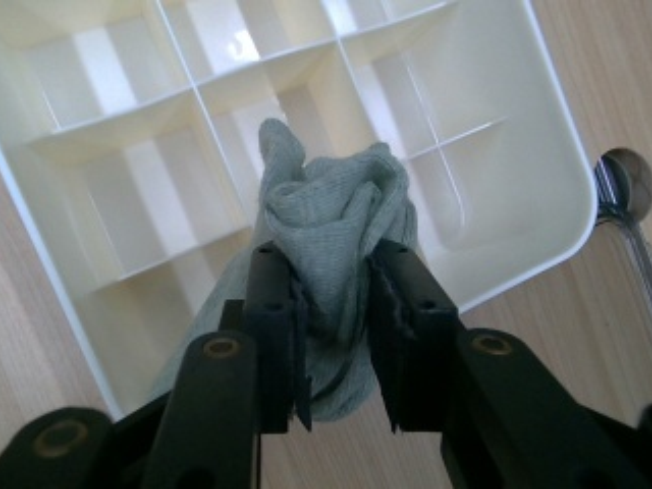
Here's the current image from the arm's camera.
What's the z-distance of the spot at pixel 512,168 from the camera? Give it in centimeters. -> 21.6
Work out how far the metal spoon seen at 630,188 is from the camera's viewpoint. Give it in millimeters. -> 298
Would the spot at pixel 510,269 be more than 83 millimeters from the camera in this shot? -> yes
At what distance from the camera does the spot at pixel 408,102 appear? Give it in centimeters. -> 24.6
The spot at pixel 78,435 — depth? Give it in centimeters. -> 5.4
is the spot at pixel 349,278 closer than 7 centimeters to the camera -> no
